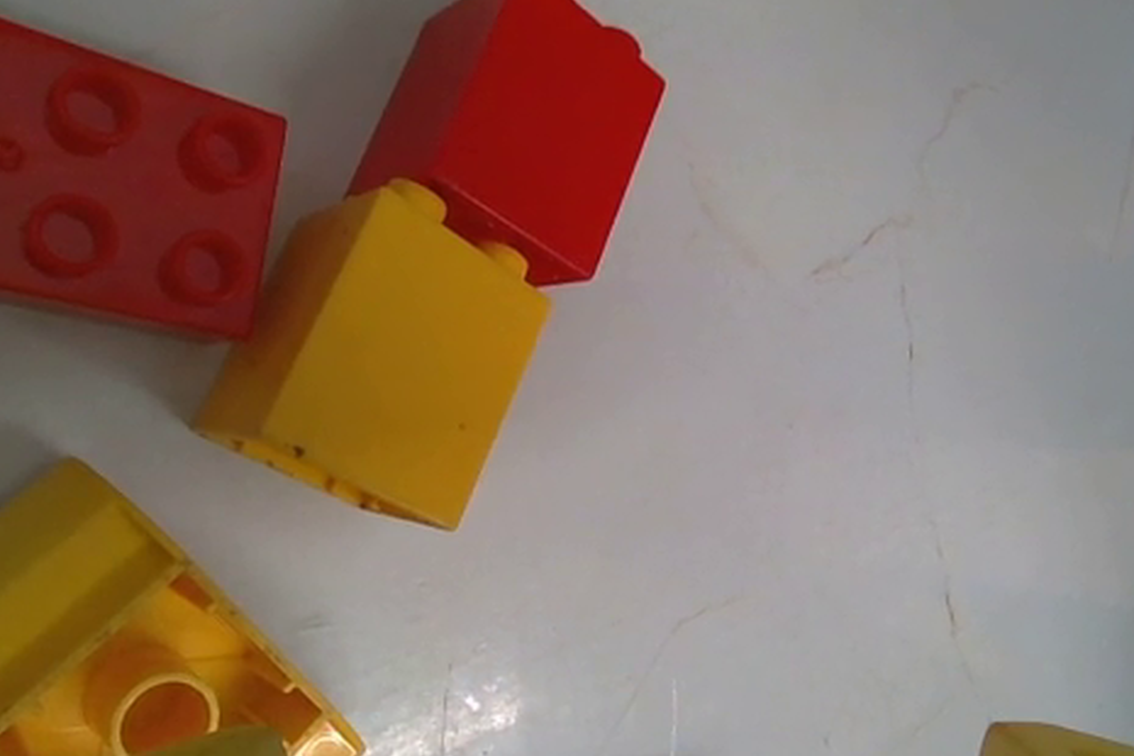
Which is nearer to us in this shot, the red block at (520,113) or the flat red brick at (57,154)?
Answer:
flat red brick
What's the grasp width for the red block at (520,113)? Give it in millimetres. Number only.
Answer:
43
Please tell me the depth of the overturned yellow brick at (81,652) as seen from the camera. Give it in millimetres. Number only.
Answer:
115
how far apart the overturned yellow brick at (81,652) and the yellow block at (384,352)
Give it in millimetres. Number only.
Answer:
52
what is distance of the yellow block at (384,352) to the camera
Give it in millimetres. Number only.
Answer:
130
